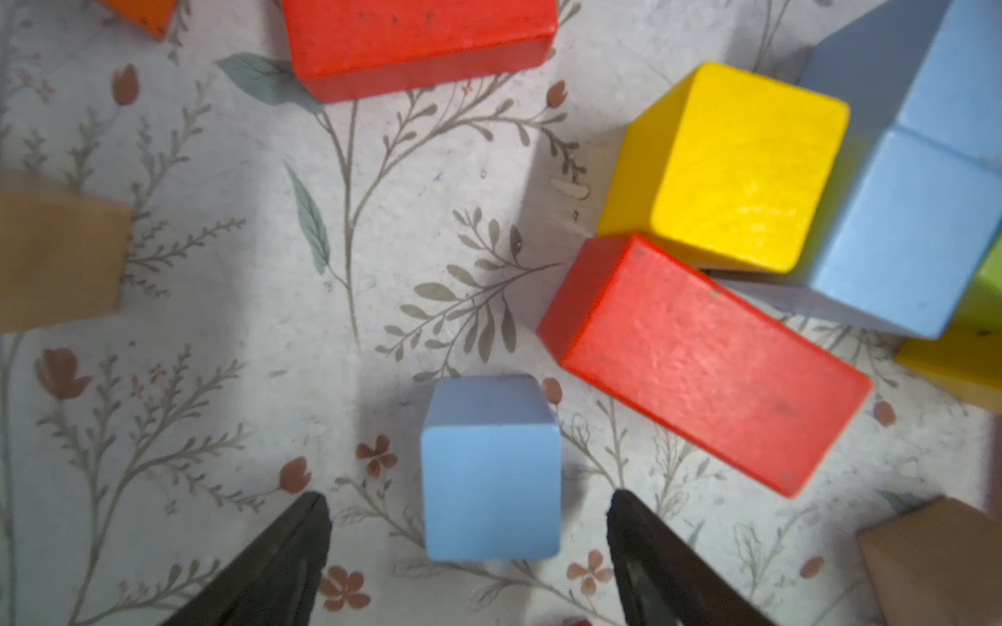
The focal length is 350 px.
| the small matte sky-blue cube located at (490,477) depth | 7.6 cm |
| the small matte sky-blue cube located at (490,477) width | 3.0 cm |
